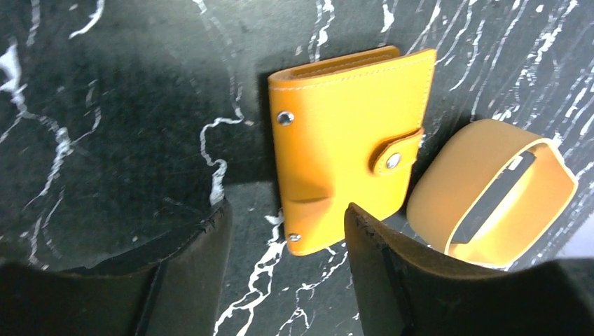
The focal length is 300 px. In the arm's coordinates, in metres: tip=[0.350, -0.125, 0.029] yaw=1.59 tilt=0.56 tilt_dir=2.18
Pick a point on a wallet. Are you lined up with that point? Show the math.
Wallet: at (349, 99)
Where the gripper would land: (282, 200)
Offset right in the picture ≈ 0.027 m
Offset up in the picture ≈ 0.052 m
Picture right, in the arm's axes = (cos(yaw), sin(yaw)) = (cos(1.59), sin(1.59)) = (-0.019, 1.000)
Picture up, in the arm's axes = (-sin(yaw), cos(yaw)) = (-1.000, -0.019)
Move = offset right × picture right + offset up × picture up = 0.027 × (-0.019, 1.000) + 0.052 × (-1.000, -0.019) = (-0.053, 0.026) m
Goal = tip + move = (0.350, -0.125) + (-0.053, 0.026) = (0.297, -0.099) m
Distance to move = √((-0.053)² + 0.026²) = 0.059 m
Lined up (within 0.02 m)? 0.059 ≥ 0.02, so no
